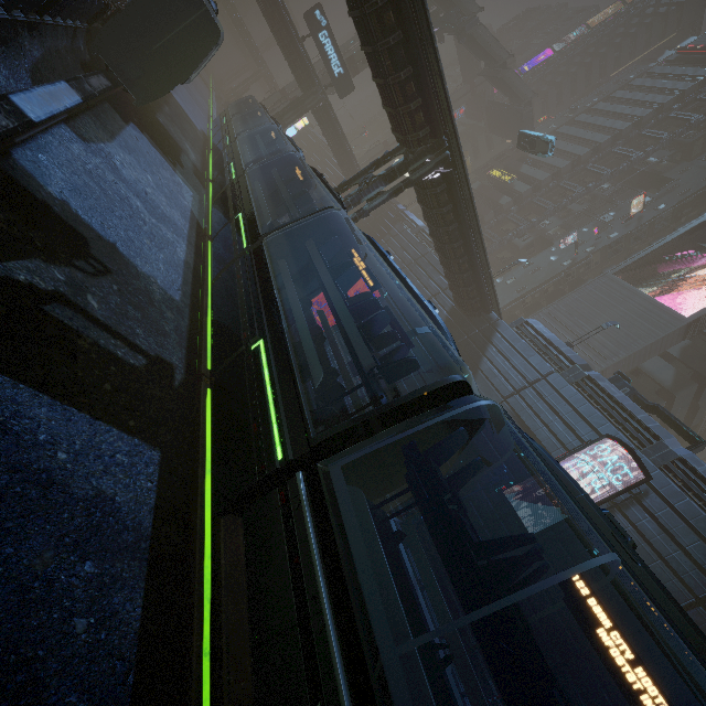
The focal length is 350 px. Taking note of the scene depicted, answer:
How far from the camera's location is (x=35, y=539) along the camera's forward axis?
4527 mm

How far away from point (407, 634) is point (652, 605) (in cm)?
250

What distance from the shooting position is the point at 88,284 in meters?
8.04

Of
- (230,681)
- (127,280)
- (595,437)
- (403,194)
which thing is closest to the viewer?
(230,681)

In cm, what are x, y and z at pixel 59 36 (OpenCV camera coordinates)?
(-1042, -1121, 1252)

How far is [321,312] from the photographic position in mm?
11875

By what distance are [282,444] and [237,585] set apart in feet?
8.69

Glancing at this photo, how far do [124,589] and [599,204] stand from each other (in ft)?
193

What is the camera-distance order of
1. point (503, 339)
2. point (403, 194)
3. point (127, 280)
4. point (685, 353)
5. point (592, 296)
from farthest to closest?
1. point (403, 194)
2. point (592, 296)
3. point (685, 353)
4. point (503, 339)
5. point (127, 280)

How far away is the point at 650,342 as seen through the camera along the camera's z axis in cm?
3153

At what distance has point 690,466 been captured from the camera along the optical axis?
1725 cm

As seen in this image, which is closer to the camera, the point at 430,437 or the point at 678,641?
the point at 678,641

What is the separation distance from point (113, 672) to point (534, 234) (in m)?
55.4

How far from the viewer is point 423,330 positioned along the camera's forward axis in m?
13.4

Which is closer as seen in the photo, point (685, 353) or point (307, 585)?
point (307, 585)

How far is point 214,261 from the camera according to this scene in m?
12.8

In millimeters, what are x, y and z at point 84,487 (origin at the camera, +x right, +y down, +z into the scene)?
(-4147, 2069, 5449)

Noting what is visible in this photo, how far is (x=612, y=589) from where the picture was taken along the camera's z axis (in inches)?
622

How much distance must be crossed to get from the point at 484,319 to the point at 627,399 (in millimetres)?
10584

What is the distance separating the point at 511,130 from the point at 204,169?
176ft

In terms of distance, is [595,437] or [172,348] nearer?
[172,348]

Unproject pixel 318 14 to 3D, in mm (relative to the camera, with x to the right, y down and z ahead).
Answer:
(-3381, -32895, 34344)

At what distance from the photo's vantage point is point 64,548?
4762 millimetres
